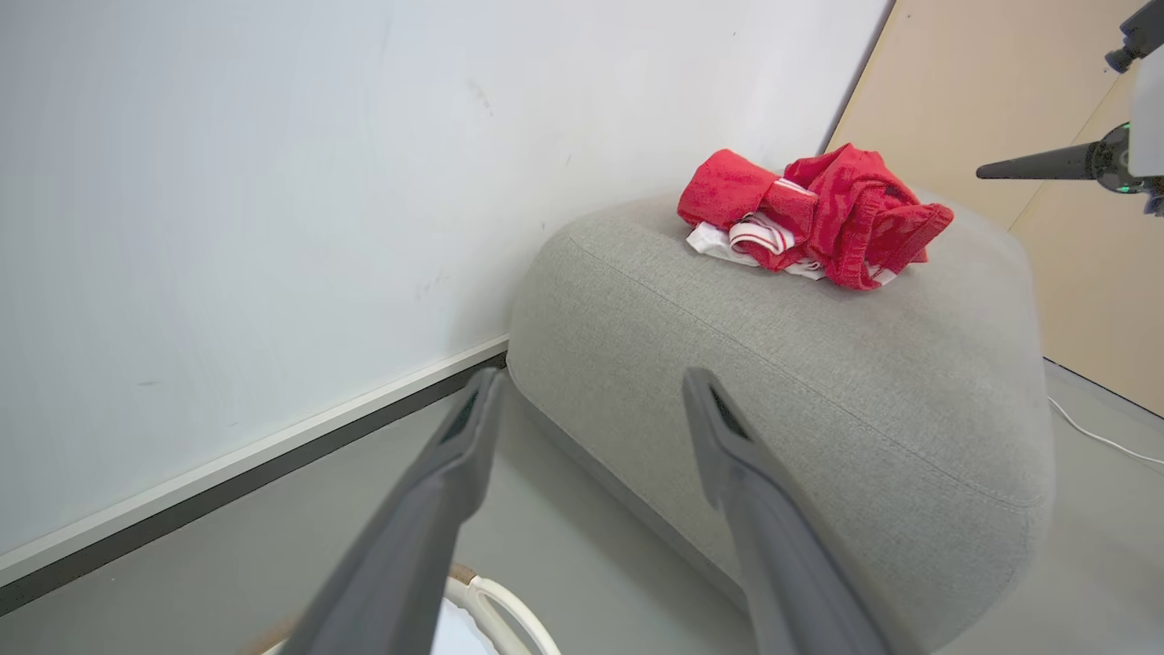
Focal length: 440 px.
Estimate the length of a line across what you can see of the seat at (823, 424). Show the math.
Actual size ≈ 55.5 cm
Edge pixels: (529, 414), (1052, 432)
Apparent size = √((1052 - 529)² + (432 - 414)²) = 523 px
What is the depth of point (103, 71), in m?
0.27
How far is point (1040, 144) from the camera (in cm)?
104.9
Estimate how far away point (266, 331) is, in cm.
45.0
